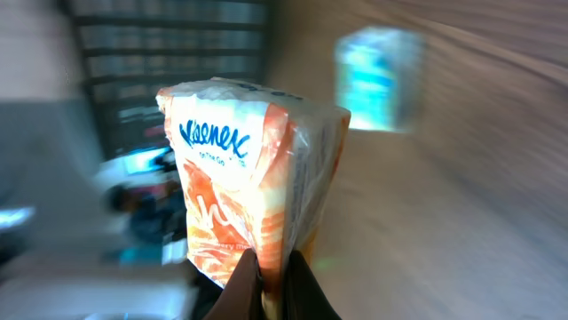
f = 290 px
- Find out if the spot at pixel (x=244, y=283) is farther than 10 cm from the camera
Write 1 for yes and 0 for no.
- 0
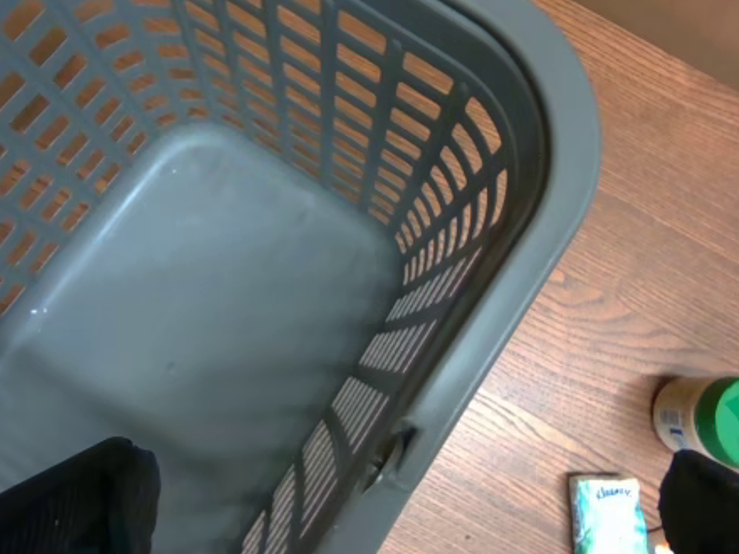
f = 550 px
- Find out if the jar at (x=729, y=420) is farther than 85 cm from the camera
Write 1 for yes and 0 for no.
- 0
